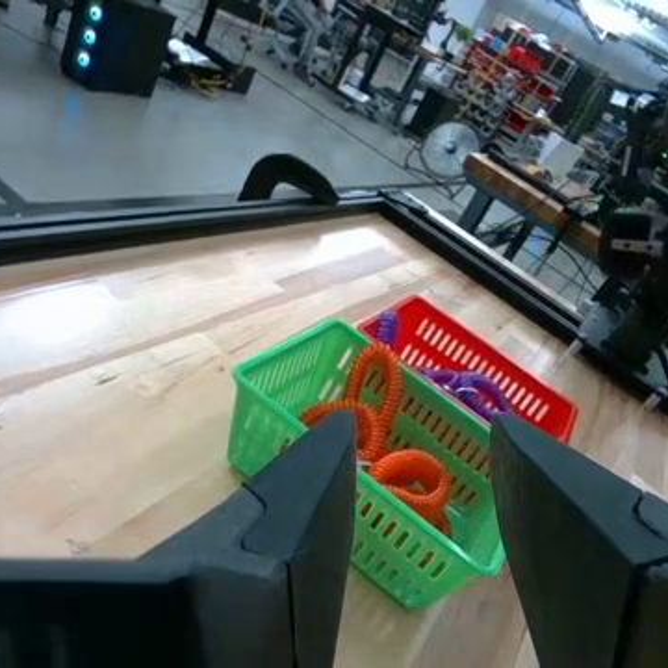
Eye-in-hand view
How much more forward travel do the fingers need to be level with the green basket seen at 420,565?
12.3 centimeters

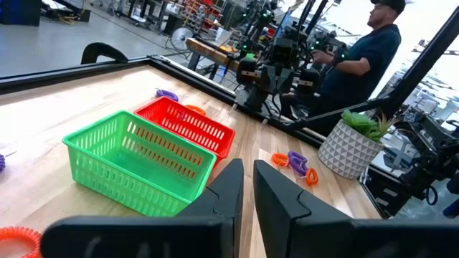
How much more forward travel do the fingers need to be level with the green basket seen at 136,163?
19.2 centimeters

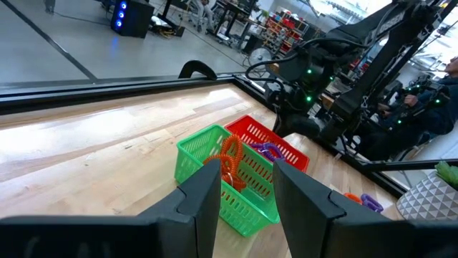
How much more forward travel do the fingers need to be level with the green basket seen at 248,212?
12.1 centimeters

